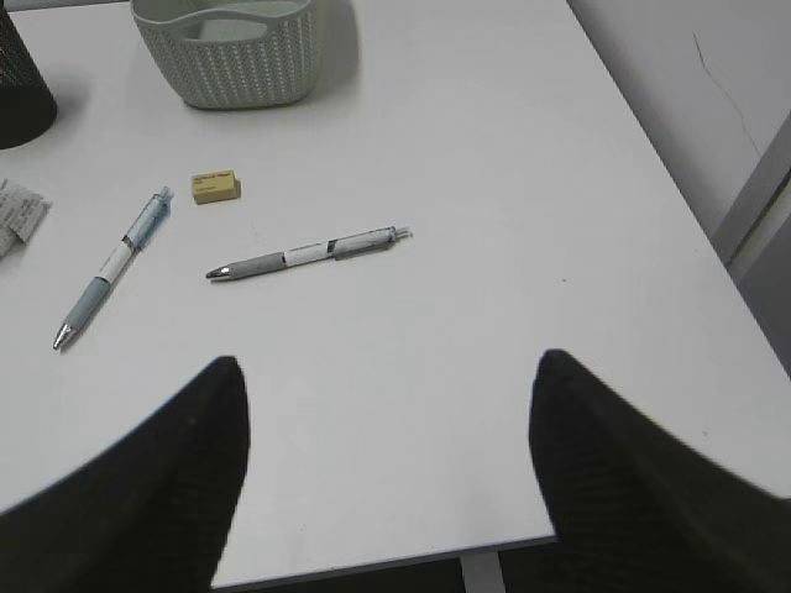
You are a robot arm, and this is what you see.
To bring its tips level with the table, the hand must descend 22.4 cm.
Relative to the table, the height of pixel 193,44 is 7.1 cm.
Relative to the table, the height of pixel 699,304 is 0.0 cm.
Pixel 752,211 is 2.8 cm above the table.
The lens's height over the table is 33.6 cm.
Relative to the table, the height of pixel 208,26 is 7.7 cm.
